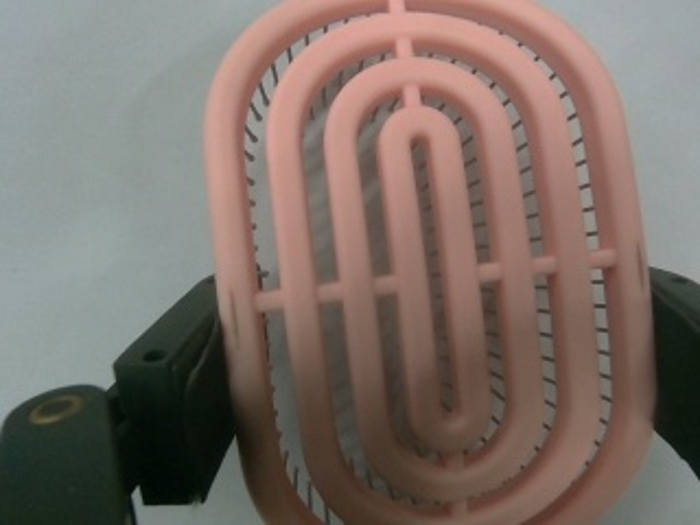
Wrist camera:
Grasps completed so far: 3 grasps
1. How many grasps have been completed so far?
3 grasps
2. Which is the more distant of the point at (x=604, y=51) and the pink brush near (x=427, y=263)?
The point at (x=604, y=51)
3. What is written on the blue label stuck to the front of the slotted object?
There is no blue label on it.
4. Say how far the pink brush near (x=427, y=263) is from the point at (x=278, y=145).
0.029 metres
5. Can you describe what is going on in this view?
A dark gripper has its two fingers on either side of a pink slotted object with thin dark bristles showing through its gaps. The background is a plain, pale surface with nothing else on it.
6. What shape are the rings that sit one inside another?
Elongated ovals with rounded ends.
